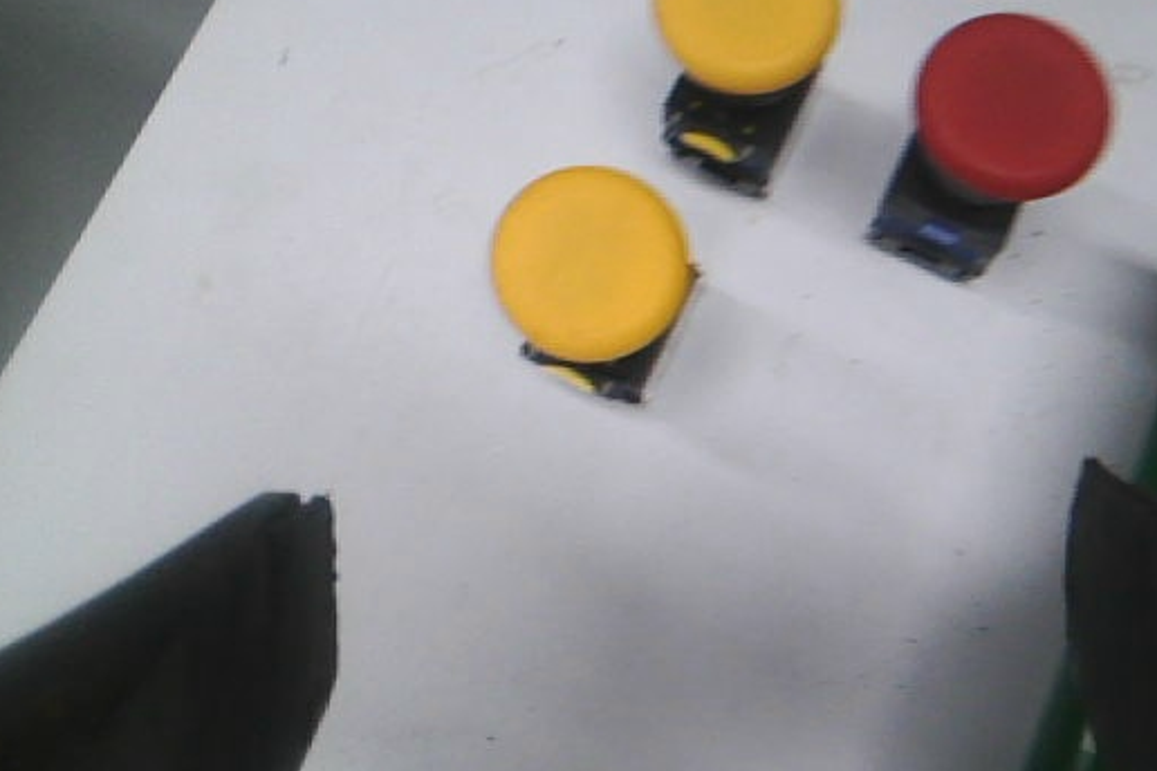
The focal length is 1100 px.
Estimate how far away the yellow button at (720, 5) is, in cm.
22.1
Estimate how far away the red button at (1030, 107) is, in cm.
21.4
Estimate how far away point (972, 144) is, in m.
0.212
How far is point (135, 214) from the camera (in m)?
0.287
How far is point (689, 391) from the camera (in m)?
0.277
